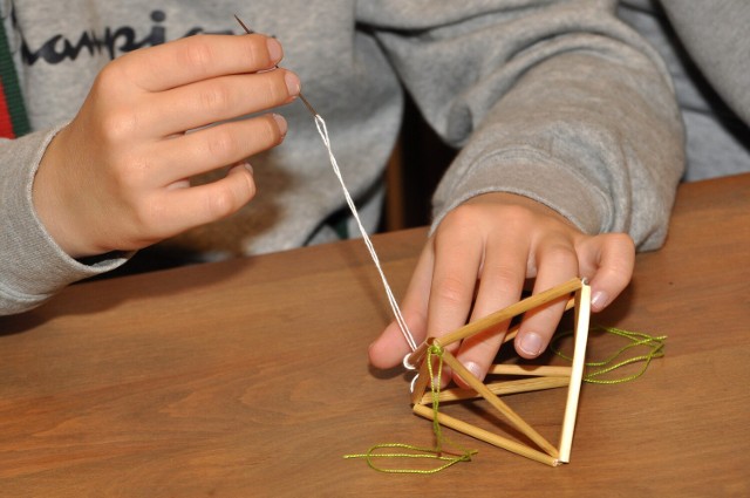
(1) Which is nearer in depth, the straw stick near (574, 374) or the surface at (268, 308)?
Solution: the straw stick near (574, 374)
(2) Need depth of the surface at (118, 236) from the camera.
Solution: roughly 0.599 m
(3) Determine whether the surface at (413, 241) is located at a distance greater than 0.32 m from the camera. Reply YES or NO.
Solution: YES
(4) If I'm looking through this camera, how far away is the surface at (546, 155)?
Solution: roughly 0.687 m
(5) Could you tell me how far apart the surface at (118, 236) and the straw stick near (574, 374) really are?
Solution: roughly 0.218 m
